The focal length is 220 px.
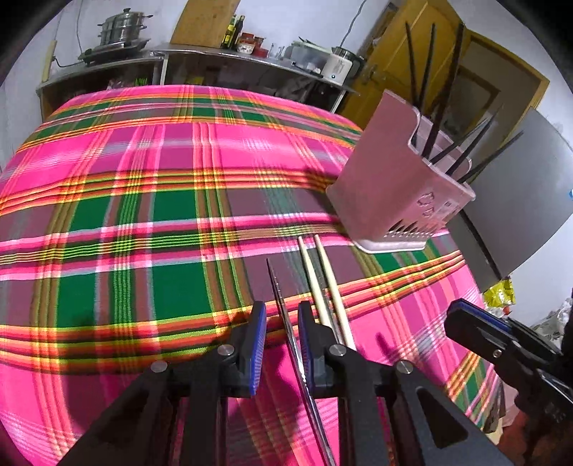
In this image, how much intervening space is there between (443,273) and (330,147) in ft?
0.881

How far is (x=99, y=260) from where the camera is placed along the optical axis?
114mm

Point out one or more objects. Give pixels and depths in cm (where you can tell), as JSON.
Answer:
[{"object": "steamer pot", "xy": [121, 26]}, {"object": "pink utensil basket", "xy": [390, 193], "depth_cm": 17.3}, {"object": "thin metal chopstick", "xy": [277, 286], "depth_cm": 15.7}, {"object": "yellow door", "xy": [394, 53]}]

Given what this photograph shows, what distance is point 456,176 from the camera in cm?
21.2

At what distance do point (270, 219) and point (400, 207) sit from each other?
0.116 m

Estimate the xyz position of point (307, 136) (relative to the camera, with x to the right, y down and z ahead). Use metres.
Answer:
(0.039, -0.190, 0.330)

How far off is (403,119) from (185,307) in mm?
219

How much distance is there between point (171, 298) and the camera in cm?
12.4

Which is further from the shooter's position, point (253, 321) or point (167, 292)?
point (167, 292)

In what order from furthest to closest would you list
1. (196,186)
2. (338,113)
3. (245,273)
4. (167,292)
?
(338,113) → (196,186) → (245,273) → (167,292)

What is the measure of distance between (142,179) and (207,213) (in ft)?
0.252

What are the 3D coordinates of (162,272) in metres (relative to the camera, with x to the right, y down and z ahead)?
(-0.082, 0.014, 0.131)

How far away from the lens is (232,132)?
10.08 inches

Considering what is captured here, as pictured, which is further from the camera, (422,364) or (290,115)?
(290,115)

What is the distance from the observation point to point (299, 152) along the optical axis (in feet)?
0.921

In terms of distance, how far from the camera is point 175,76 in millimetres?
867

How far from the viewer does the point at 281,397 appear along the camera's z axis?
0.372 ft

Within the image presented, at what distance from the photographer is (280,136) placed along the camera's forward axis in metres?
0.292
